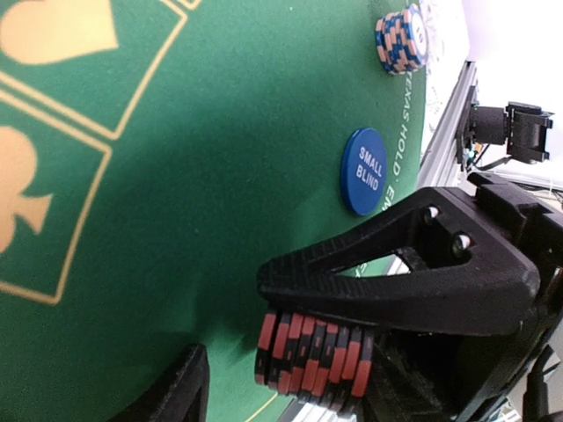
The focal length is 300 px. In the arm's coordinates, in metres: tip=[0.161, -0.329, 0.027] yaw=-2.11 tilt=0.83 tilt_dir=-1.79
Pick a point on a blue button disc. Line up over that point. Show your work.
Blue button disc: at (364, 162)
Going straight down, the gripper lands at: (237, 331)
Gap right in the image ≈ 0.085 m
Gap up in the image ≈ 0.061 m
Image right, in the arm's axes = (cos(yaw), sin(yaw)) = (cos(-2.11), sin(-2.11)) = (-0.513, -0.858)
Image up, in the arm's axes = (-sin(yaw), cos(yaw)) = (0.858, -0.513)
Move = gap right × image right + gap up × image up = 0.085 × (-0.513, -0.858) + 0.061 × (0.858, -0.513) = (0.009, -0.104) m
New position = tip + move = (0.161, -0.329) + (0.009, -0.104) = (0.170, -0.433) m
Length of the move = √(0.009² + (-0.104)²) = 0.104 m
Already lined up (within 0.02 m)? 0.104 ≥ 0.02, so no
